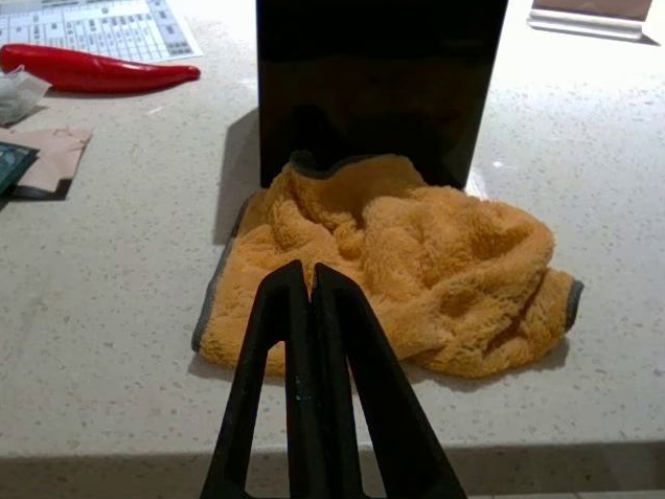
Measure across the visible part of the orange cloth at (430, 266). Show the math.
True size ≈ 17.6 cm
Endpoints: (228, 256), (565, 273)
Size in pixels = √((565 − 228)² + (273 − 256)²) = 337 px
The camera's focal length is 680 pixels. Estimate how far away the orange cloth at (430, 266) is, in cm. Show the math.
Depth = focal length × true size ÷ size in pixels = 680 × 17.6 ÷ 337 = 35.5 cm
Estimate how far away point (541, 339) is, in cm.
32.4
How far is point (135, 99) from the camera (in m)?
0.554
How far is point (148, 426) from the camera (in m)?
0.310
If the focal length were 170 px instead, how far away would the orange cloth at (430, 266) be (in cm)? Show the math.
Depth = focal length × true size ÷ size in pixels = 170 × 17.6 ÷ 337 = 8.9 cm
